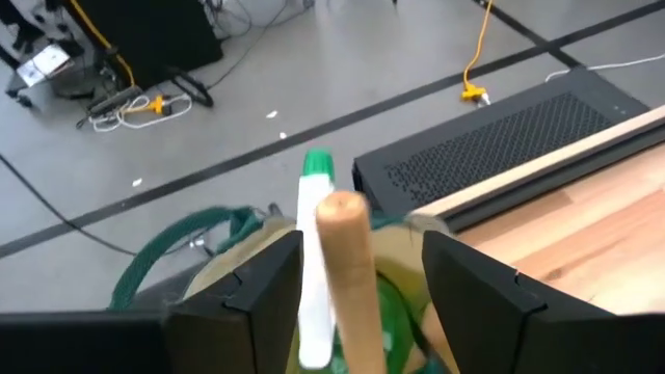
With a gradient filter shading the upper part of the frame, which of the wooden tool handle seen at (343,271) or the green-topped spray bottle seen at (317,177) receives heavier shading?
The green-topped spray bottle
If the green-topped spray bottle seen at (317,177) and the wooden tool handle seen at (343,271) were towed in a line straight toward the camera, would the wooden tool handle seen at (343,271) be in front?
Yes
